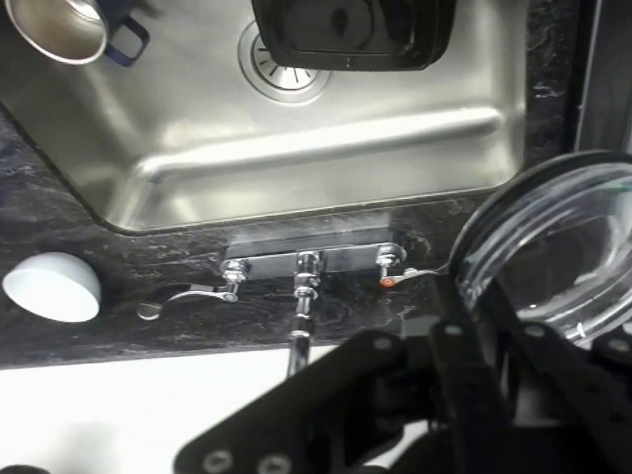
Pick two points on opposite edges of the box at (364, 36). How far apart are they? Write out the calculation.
Real size ~ 21.7 cm
Edge pixels: (261, 36), (450, 36)
Size in the image = 450 - 261 = 189 px
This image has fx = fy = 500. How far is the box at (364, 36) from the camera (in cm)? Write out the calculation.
Distance from the camera = focal length * real size / size in the image = 500 * 21.7 / 189 = 57.4 cm
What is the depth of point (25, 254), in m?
0.731
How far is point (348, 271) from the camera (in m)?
0.685
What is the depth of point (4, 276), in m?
0.771
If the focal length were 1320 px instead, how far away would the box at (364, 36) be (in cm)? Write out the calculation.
Distance from the camera = focal length * real size / size in the image = 1320 * 21.7 / 189 = 151.6 cm
